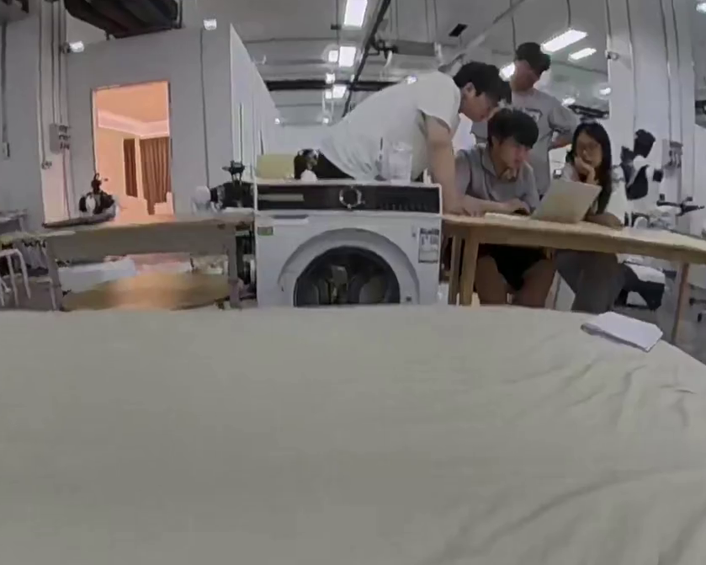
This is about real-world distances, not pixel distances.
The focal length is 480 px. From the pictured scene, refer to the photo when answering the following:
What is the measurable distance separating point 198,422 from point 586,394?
1.689 feet

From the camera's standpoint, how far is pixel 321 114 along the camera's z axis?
8.34 meters

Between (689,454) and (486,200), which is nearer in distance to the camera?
(689,454)

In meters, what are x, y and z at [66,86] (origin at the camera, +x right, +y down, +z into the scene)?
(-3.765, -2.904, 5.530)

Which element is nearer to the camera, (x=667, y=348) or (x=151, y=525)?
(x=151, y=525)

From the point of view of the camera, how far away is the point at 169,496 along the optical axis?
0.35m

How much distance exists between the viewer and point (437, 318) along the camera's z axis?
3.180 ft

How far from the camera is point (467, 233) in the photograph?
155.6cm

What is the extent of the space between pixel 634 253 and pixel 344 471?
1609 mm

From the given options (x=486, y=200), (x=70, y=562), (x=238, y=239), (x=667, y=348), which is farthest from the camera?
(x=486, y=200)

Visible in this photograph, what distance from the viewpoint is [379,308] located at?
3.455 feet

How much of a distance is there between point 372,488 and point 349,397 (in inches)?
7.39

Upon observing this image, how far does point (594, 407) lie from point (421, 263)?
98.7 cm

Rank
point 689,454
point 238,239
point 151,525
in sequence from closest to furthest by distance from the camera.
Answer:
point 151,525 < point 689,454 < point 238,239

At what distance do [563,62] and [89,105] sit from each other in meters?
7.42

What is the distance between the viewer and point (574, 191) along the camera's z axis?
1916 millimetres

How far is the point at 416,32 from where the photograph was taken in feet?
27.65

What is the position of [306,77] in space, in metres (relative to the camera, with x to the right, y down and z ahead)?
(-0.722, -3.758, 8.341)

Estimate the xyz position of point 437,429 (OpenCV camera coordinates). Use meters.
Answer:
(0.095, 0.156, 0.504)

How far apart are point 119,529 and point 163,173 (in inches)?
265.05

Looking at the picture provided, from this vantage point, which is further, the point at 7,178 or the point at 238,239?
the point at 7,178

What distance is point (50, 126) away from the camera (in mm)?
5295

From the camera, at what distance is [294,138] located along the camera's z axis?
27.435ft
